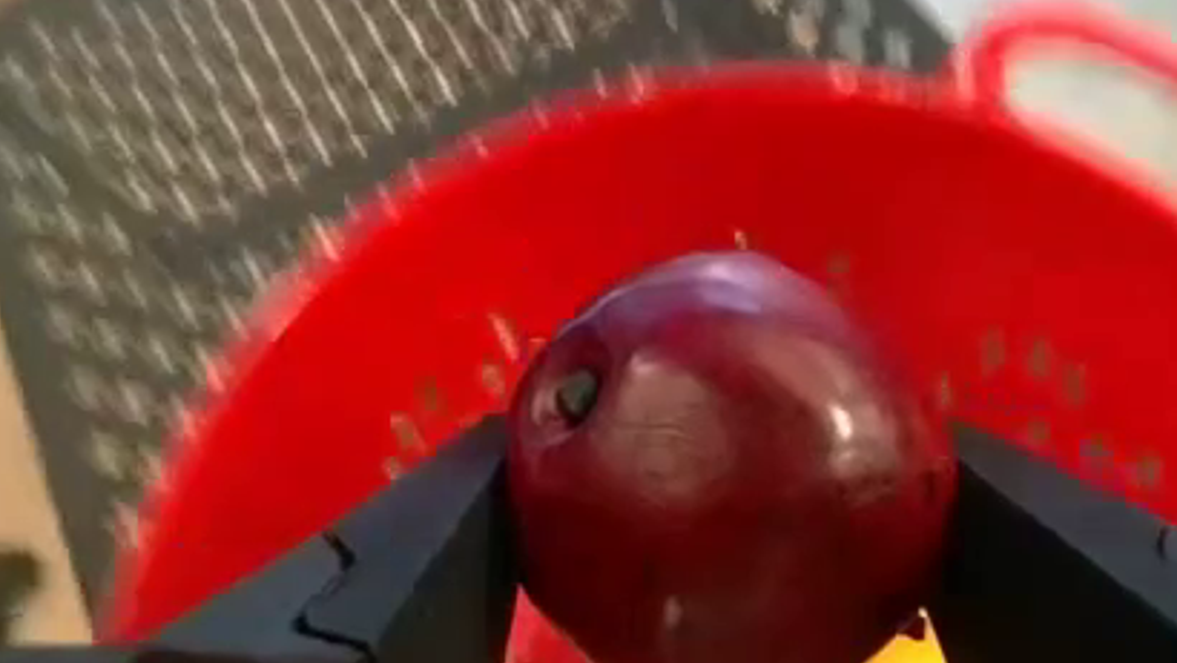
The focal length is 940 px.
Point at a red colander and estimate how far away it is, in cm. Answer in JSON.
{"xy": [1141, 388], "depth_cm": 13.4}
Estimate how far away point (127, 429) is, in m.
0.189
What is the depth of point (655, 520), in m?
0.085
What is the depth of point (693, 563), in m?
0.085
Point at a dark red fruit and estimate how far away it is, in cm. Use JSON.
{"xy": [727, 480], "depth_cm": 8.4}
